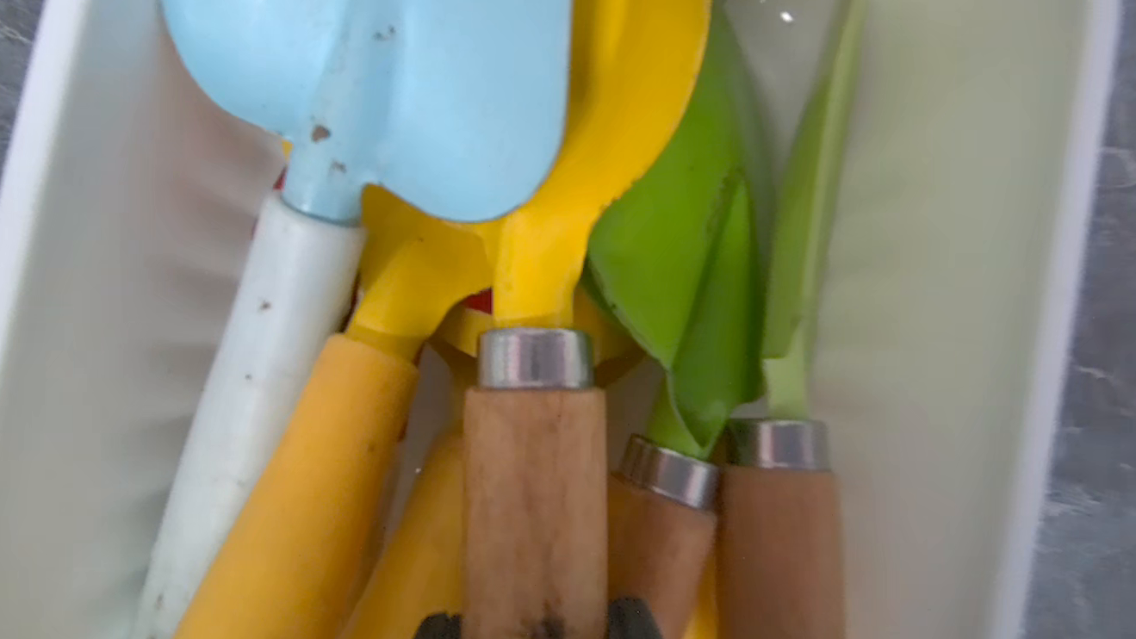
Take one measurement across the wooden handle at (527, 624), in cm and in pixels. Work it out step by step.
Actual size ≈ 1.9 cm
Edge pixels: (463, 624), (606, 624)
Apparent size = 606 - 463 = 143 px
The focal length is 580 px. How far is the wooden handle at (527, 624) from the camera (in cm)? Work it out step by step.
Distance from the camera = focal length * actual size / apparent size = 580 * 1.9 / 143 = 7.7 cm
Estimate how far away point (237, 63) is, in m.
0.09
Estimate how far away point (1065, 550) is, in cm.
16.5
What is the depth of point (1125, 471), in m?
0.17
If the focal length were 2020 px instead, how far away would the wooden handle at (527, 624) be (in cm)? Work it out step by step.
Distance from the camera = focal length * actual size / apparent size = 2020 * 1.9 / 143 = 26.8 cm
